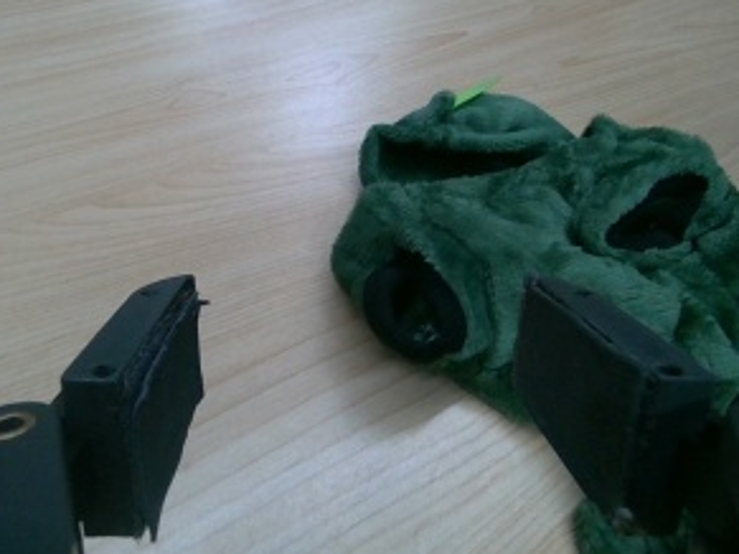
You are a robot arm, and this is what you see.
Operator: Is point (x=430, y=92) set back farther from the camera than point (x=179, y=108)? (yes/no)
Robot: yes
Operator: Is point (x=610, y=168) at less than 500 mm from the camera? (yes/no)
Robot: yes
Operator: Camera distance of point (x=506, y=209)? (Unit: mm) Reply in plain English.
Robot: Somewhere near 236 mm.
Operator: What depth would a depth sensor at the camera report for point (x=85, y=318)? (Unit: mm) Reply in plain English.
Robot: Its depth is about 195 mm.
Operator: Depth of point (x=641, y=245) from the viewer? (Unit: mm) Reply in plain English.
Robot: Maybe 234 mm.
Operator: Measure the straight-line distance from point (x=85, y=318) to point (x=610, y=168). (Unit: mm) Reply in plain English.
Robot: Around 226 mm, point to point.
